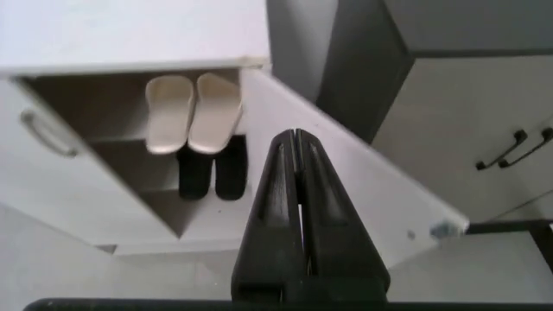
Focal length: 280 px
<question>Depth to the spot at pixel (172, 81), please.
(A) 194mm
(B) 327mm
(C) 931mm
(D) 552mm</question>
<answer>D</answer>
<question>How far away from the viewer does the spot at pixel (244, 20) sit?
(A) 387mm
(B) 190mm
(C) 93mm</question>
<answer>A</answer>
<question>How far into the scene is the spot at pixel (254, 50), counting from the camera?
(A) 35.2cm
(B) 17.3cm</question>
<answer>A</answer>
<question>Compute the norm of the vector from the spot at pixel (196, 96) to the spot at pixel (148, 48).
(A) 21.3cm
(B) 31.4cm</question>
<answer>A</answer>
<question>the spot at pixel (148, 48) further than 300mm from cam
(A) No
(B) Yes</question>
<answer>B</answer>
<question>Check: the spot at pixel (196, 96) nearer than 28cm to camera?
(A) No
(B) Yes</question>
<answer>A</answer>
